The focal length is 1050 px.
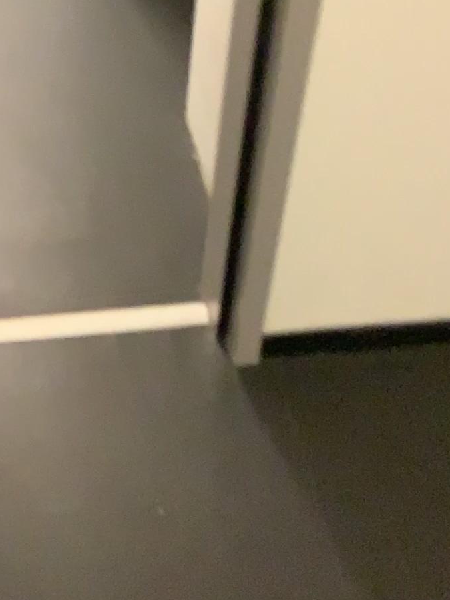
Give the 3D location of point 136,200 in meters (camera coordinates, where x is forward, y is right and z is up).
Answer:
(1.69, -0.14, 0.16)

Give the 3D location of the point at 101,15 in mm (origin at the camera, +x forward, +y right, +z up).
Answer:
(2081, -249, 579)

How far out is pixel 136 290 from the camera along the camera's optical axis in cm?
156

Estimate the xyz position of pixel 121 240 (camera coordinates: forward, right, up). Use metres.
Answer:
(1.63, -0.16, 0.09)

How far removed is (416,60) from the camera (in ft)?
3.82

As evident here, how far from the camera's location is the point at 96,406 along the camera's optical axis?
141 cm

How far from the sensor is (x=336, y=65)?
1.14 metres

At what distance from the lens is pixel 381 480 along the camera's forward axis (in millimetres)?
1371

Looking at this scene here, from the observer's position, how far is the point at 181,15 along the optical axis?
212cm

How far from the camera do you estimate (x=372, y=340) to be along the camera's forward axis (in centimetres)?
152

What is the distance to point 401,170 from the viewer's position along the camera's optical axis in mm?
1287

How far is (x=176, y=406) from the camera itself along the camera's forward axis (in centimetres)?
142
